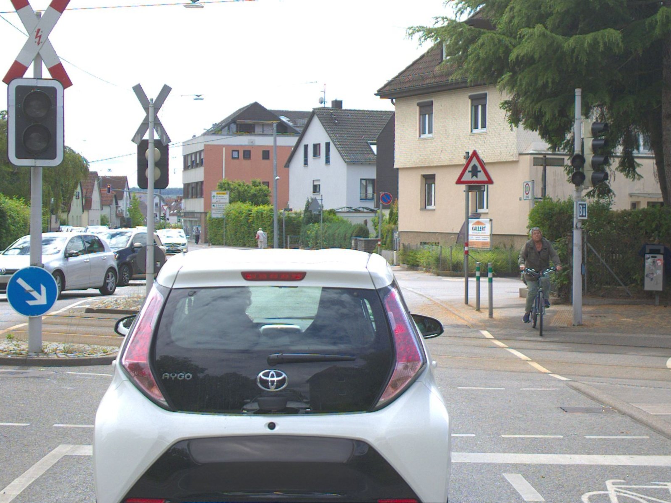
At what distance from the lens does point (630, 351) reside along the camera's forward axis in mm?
21290

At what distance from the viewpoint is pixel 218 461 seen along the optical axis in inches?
239

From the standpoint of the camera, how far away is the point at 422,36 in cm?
2720

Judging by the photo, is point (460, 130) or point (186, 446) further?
point (460, 130)

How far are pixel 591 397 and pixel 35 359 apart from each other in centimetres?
619

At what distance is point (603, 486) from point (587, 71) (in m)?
17.8

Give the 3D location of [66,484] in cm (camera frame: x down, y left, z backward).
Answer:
(144, 166, -890)

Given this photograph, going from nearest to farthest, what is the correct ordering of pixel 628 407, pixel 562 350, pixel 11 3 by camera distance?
pixel 628 407, pixel 11 3, pixel 562 350

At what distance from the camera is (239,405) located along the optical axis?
20.1 feet

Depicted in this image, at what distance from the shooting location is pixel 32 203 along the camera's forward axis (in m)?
58.0

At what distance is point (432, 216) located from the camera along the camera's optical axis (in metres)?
56.5

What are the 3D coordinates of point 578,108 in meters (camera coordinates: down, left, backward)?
(-2.59, -4.41, -26.14)

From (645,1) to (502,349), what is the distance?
11.4 m

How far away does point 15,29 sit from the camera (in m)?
16.8

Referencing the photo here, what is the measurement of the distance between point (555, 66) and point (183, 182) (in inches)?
334

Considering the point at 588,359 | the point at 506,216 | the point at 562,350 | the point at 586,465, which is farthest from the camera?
the point at 506,216

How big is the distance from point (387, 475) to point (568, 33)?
807 inches

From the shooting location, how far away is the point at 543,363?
19.2m

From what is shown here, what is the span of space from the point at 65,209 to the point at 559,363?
2302 inches

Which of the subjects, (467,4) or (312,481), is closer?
(312,481)

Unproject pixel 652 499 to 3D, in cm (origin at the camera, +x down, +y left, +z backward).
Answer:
(149, -192, -873)

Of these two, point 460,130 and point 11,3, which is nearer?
point 11,3

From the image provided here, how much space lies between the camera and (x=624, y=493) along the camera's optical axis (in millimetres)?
8928
